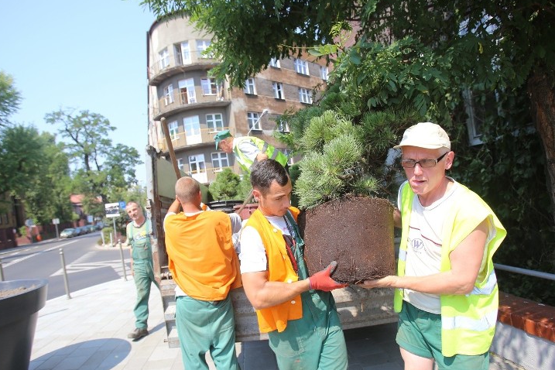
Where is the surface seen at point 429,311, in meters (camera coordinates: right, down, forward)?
(0.80, 0.67, 1.81)

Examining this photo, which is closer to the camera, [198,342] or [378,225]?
[378,225]

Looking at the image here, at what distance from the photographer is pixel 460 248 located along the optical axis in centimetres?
162

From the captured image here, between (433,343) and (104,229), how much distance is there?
30997 millimetres

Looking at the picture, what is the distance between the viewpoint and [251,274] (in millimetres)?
1852

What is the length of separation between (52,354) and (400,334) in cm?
477

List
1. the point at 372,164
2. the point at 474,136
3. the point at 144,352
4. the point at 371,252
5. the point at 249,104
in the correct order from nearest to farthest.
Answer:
the point at 371,252, the point at 372,164, the point at 144,352, the point at 474,136, the point at 249,104

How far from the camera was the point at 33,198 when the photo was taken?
145 ft

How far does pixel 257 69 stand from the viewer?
13.0 ft

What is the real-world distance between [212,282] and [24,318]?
218 cm

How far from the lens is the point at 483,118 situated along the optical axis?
4995mm

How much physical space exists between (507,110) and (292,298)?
3942 millimetres

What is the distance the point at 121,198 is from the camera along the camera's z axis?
3959 centimetres

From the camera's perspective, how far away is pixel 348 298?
9.04 ft

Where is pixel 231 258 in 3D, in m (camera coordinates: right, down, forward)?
(-0.37, 0.59, 2.73)

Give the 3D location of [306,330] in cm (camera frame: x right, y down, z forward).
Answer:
(17, 84, 197)

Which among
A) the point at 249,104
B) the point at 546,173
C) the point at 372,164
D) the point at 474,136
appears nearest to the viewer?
the point at 372,164

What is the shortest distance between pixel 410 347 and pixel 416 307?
0.24m

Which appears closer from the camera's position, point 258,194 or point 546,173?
point 258,194

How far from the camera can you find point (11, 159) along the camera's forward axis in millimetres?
33444

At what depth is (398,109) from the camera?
2.31 meters

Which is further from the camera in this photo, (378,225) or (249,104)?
(249,104)

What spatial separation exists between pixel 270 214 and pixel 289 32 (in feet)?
7.53
